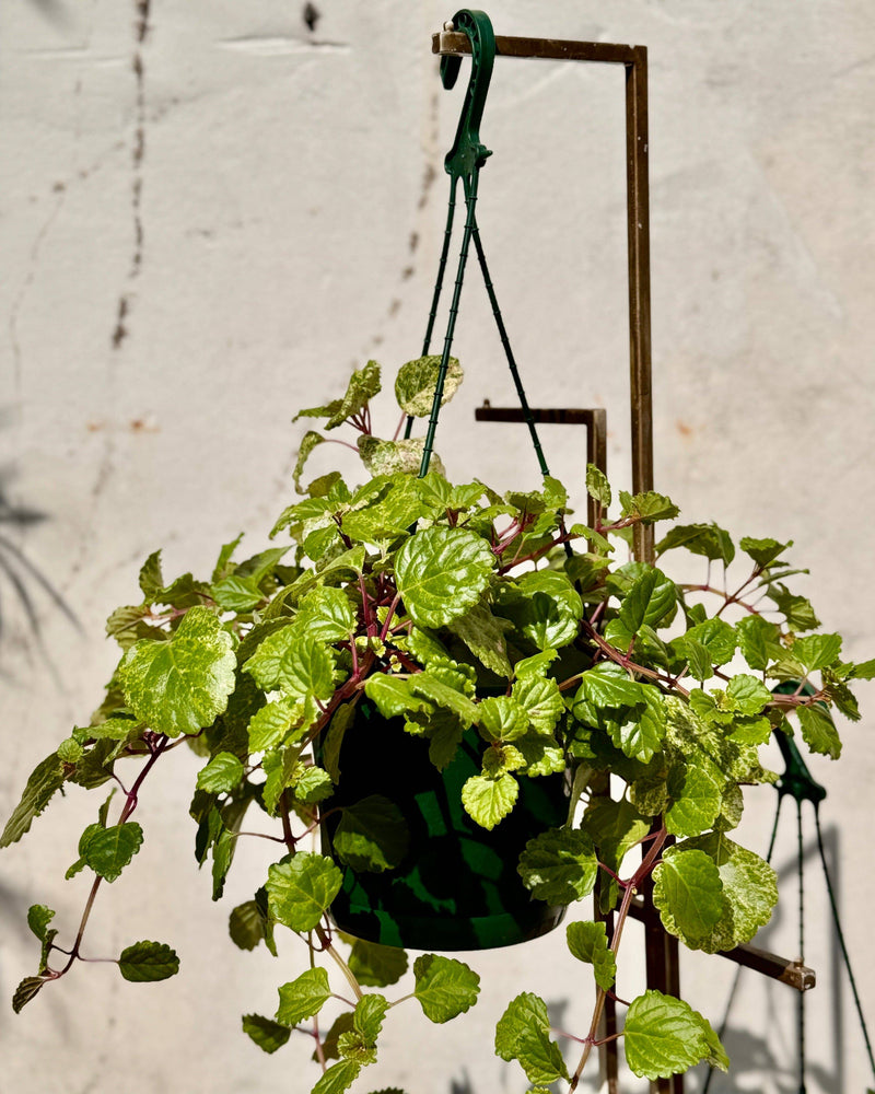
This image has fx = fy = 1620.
real distance the horizontal metal bar at (538, 48) to the rusty metal bar at (639, 287): 8.5 inches
the green plastic pot observed depth: 45.5 inches
depth at the green cord at (452, 317): 48.4 inches
the rusty metal bar at (639, 287) distance to camera: 54.8 inches
the surface at (57, 201) camera range: 66.1 inches
extra depth of the horizontal metal bar at (538, 48) over the plant stem at (615, 946): 8.1 inches
the plant stem at (615, 946) to the green cord at (452, 317) straight line: 18.8 inches
